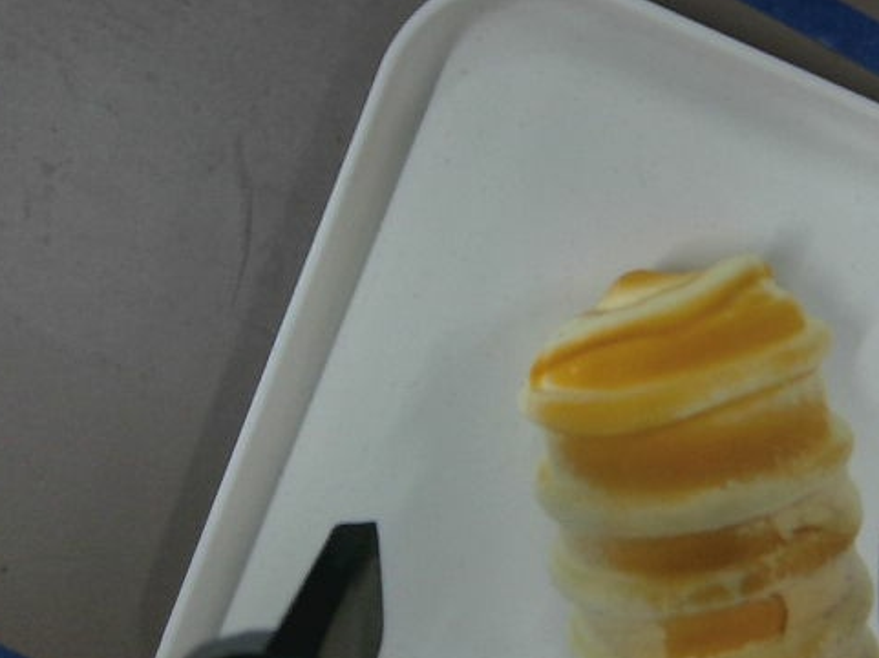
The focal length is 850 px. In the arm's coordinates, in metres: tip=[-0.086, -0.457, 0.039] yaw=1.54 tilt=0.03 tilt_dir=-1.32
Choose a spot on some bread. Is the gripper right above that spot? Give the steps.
Bread: at (697, 417)
Where the gripper would land: (624, 531)
Error right in the image ≈ 0.014 m
Error up in the image ≈ 0.021 m
Image right, in the arm's axes = (cos(yaw), sin(yaw)) = (cos(1.54), sin(1.54)) = (0.031, 1.000)
Image up, in the arm's axes = (-sin(yaw), cos(yaw)) = (-1.000, 0.031)
Move = error right · image right + error up · image up = 0.014 · (0.031, 1.000) + 0.021 · (-1.000, 0.031) = (-0.021, 0.015) m
Goal = tip + move = (-0.086, -0.457) + (-0.021, 0.015) = (-0.107, -0.442) m
Distance to move = √((-0.021)² + 0.015²) = 0.026 m
Lined up (within 0.02 m)? 0.026 ≥ 0.02, so no
